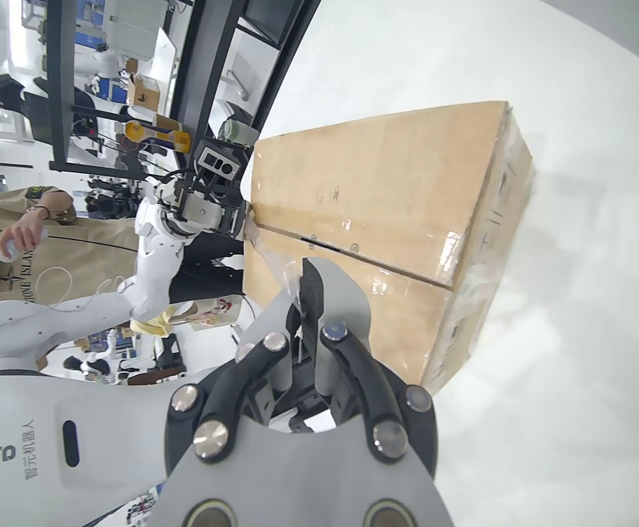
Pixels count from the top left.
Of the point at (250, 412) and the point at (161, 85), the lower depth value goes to the point at (250, 412).
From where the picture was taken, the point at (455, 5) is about twenty-nine centimetres away.
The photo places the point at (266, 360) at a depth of eight centimetres.
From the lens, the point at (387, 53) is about thirty-five centimetres away.
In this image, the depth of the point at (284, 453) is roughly five centimetres.
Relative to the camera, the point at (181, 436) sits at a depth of six centimetres.
